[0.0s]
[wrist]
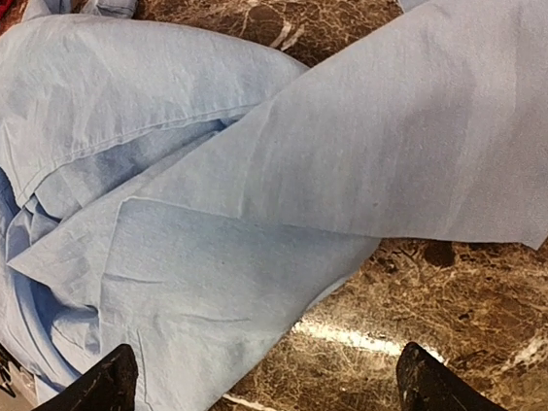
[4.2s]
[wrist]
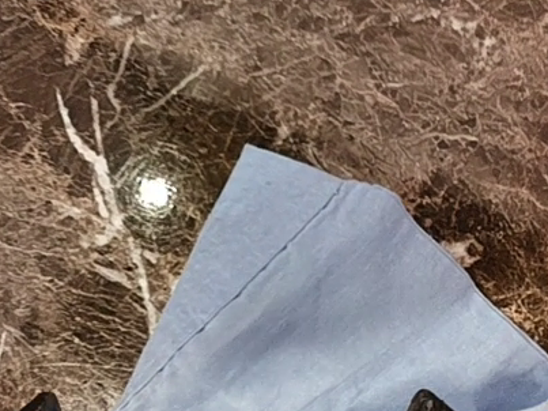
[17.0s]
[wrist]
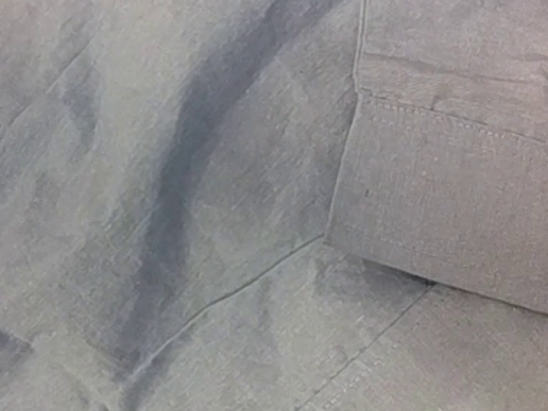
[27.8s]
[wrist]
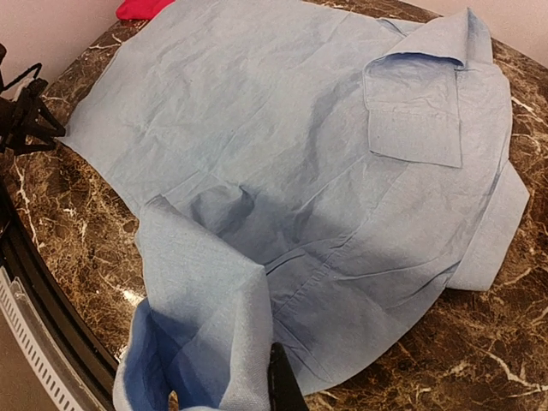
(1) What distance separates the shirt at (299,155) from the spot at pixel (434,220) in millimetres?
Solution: 150 millimeters
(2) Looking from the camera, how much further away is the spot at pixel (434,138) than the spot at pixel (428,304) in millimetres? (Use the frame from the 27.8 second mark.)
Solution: 44 millimeters
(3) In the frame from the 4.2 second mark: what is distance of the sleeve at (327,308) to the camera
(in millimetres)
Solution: 169 millimeters
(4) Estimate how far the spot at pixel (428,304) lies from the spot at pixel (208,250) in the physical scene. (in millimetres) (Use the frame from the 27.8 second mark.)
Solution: 209 millimeters
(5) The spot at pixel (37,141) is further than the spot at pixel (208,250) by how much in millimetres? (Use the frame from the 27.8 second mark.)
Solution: 281 millimeters
